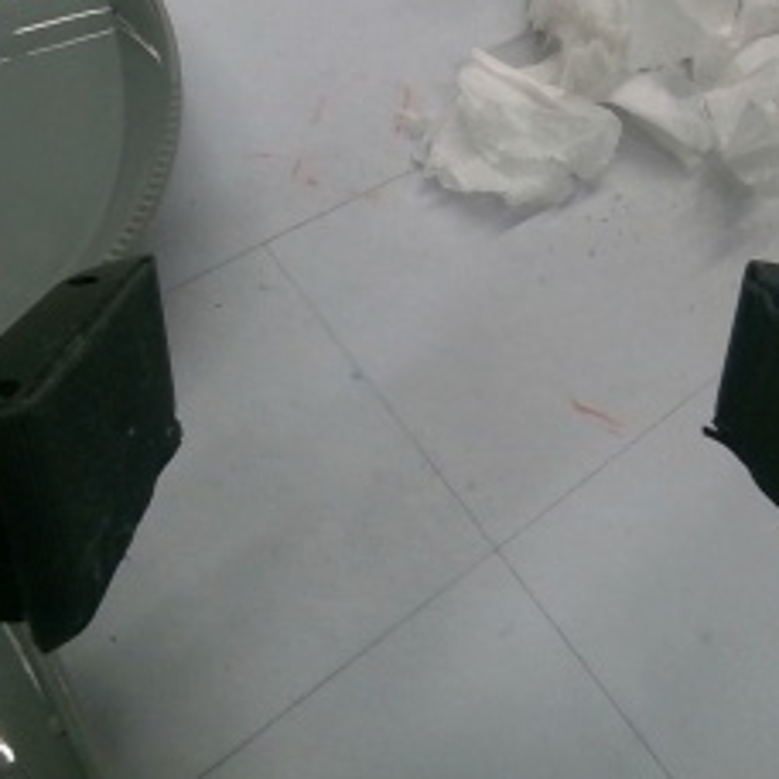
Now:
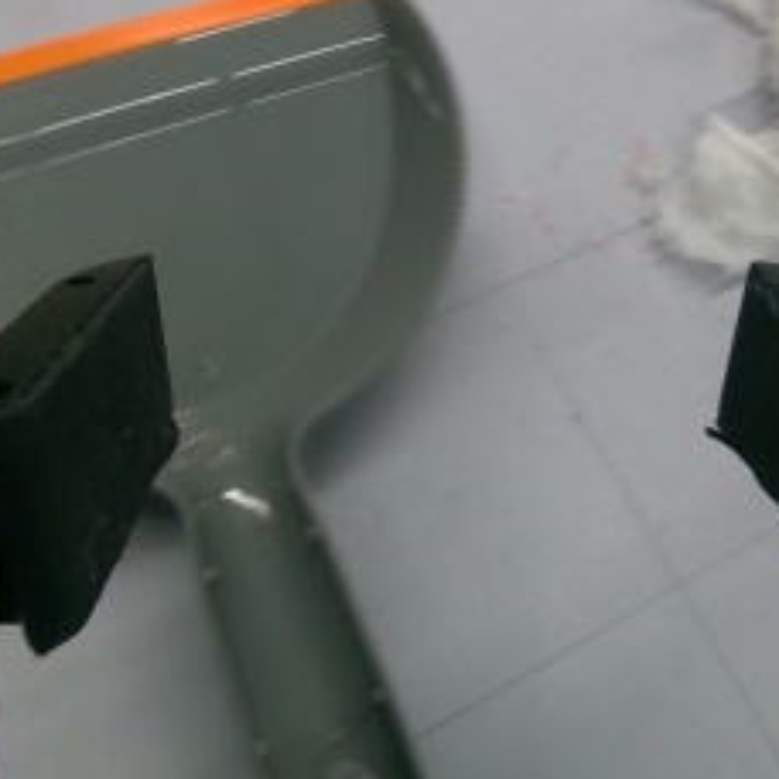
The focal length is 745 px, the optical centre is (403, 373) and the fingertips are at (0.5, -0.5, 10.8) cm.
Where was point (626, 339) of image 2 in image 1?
[408, 285]
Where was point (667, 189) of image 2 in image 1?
[437, 129]
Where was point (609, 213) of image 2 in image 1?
[378, 160]
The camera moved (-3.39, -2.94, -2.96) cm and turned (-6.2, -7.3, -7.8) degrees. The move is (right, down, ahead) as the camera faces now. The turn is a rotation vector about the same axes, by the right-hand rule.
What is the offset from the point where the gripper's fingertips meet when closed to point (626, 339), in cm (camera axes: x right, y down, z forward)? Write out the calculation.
In image 1: (408, 285)
Lens distortion: small
Without the rotation = (408, 285) rotated by (6.2, 7.3, 7.8) degrees = (522, 209)
Shift in y = 209 - 339 = -130 px
Pixels from centre = 209 - 373 = -164 px
Depth = (focal length · move down - pixels from centre · move ahead) / shift = (745 · (-2.94) - (-164) · (-2.96)) / (-130) = (-2190.3 - 485.44) / (-130) = -2675.74 / (-130) = 20.6 cm
Right of the camera = (x - centre x) · depth / focal length = (626 - 403) · 20.6 / 745 = 6.2 cm
Down from the camera = (y - centre y) · depth / focal length = (339 - 373) · 20.6 / 745 = -0.9 cm
From the fingertips = (right, down, depth) - fingertips = (6.2, -0.9, 20.6) - (0.5, -0.5, 10.8) = (5.7, -0.4, 9.8) cm
Between the fingers? no
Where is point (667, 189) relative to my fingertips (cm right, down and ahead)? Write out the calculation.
In image 1: (437, 129)
Lens distortion: small
Without the rotation = (437, 129) rotated by (6.2, 7.3, 7.8) degrees = (577, 45)
Shift in y = 45 - 189 = -144 px
Pixels from centre = 45 - 373 = -328 px
Depth = (focal length · move down - pixels from centre · move ahead) / shift = (745 · (-2.94) - (-328) · (-2.96)) / (-144) = (-2190.3 - 970.88) / (-144) = -3161.18 / (-144) = 22.0 cm
Right of the camera = (x - centre x) · depth / focal length = (667 - 403) · 22.0 / 745 = 7.8 cm
Down from the camera = (y - centre y) · depth / focal length = (189 - 373) · 22.0 / 745 = -5.4 cm
From the fingertips = (right, down, depth) - fingertips = (7.8, -5.4, 22.0) - (0.5, -0.5, 10.8) = (7.3, -4.9, 11.2) cm
Between the fingers? no
